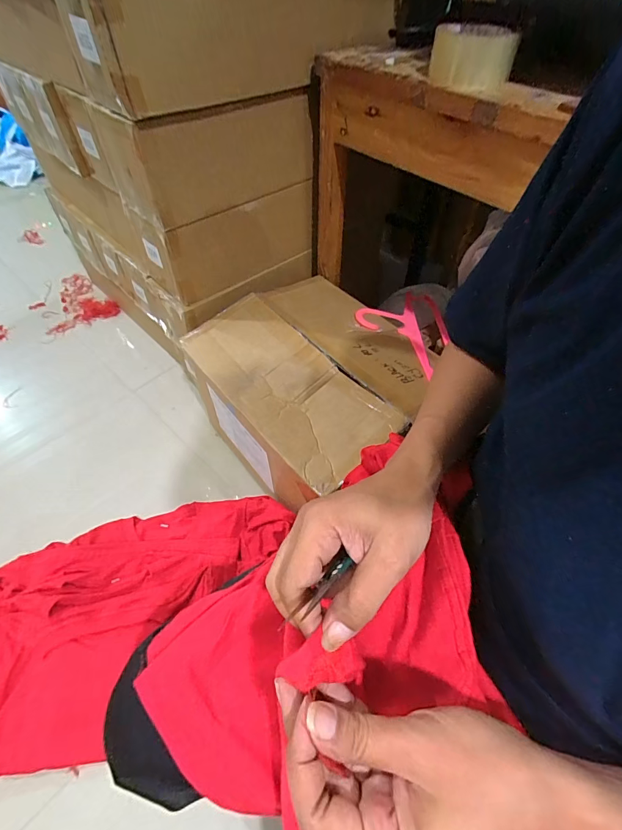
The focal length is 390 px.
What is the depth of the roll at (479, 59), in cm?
48.0
